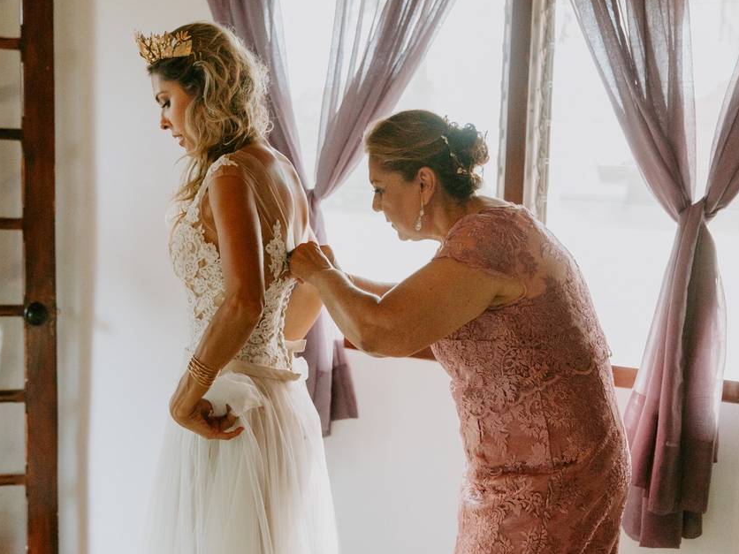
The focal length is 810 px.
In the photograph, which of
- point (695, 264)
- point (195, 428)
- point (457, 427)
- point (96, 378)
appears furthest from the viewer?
point (96, 378)

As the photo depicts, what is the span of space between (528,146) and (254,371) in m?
1.06

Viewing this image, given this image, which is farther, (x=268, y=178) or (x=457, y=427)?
(x=457, y=427)

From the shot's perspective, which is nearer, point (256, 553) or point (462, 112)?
point (256, 553)

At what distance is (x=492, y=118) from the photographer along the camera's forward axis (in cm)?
234

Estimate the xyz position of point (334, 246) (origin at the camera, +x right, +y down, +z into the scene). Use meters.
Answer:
(-0.11, -0.10, 2.58)

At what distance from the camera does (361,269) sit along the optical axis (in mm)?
2560

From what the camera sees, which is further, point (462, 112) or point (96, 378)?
point (96, 378)

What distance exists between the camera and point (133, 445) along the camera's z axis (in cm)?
283

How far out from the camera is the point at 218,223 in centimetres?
151

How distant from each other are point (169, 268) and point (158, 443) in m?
0.63

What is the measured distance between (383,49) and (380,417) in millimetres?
1080

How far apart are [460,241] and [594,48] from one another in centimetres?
93

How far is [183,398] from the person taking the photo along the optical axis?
1.54 meters

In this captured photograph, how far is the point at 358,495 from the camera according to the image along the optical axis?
8.27 ft

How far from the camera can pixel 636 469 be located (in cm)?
194

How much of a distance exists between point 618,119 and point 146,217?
1534mm

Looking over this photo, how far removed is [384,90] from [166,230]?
91 cm

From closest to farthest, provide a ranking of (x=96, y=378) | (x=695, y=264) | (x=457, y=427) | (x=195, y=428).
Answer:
(x=195, y=428) → (x=695, y=264) → (x=457, y=427) → (x=96, y=378)

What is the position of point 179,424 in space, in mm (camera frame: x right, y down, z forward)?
(-388, 301, 1648)

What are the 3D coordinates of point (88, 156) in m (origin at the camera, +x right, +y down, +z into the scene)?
(-0.95, -0.41, 2.73)

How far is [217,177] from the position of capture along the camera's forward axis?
5.02 feet

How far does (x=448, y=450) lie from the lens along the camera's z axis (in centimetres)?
236
